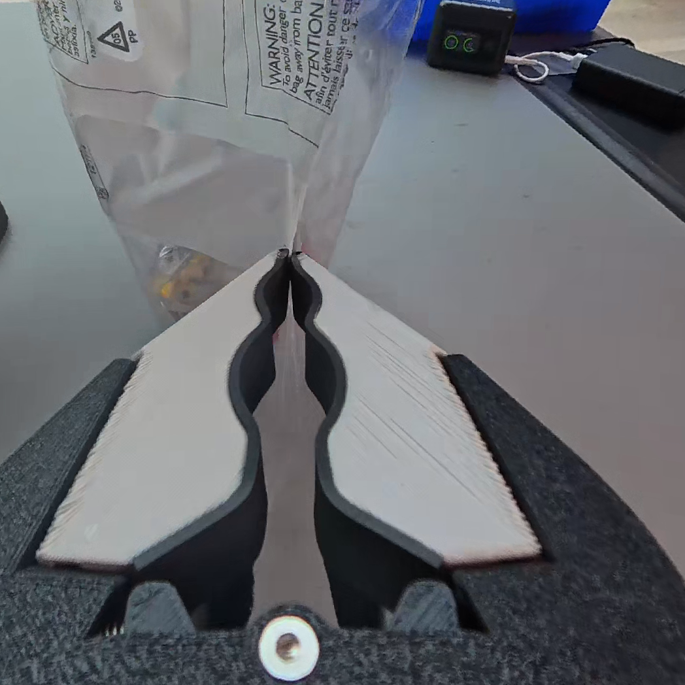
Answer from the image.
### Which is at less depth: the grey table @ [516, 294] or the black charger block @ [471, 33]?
grey table

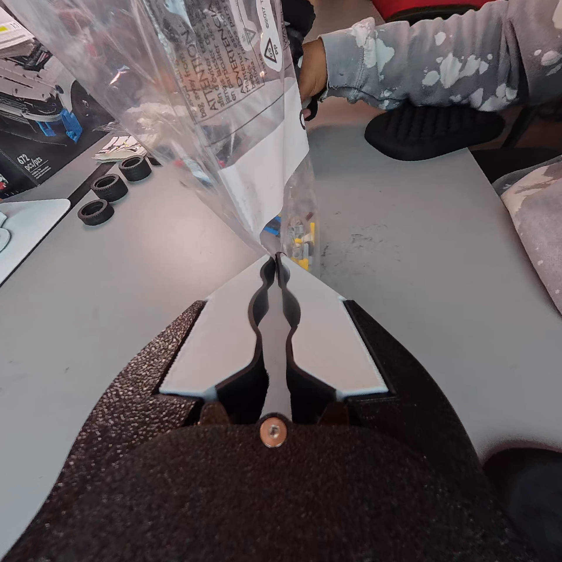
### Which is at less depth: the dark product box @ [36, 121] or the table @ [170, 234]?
table

